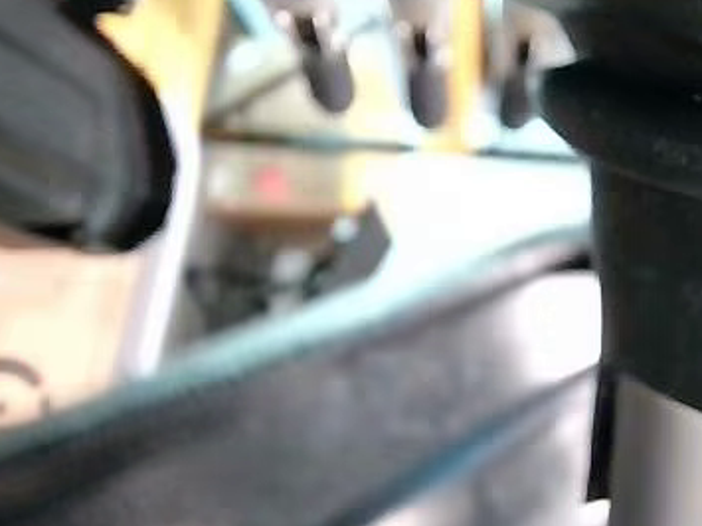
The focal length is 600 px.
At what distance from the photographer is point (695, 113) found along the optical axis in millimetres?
48

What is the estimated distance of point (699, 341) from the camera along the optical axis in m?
0.056

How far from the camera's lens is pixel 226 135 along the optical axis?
1.198 m

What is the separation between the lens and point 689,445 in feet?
0.198

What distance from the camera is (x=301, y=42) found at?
184 mm

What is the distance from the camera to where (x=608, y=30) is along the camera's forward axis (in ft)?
0.176

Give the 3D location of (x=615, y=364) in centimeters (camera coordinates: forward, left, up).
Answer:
(6.8, -3.2, -1.2)

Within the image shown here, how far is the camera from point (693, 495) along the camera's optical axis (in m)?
0.061

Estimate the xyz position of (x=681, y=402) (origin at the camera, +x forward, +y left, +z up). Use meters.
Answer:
(0.060, -0.035, -0.015)

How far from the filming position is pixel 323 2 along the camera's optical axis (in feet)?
0.545

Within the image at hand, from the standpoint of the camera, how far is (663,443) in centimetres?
6.3
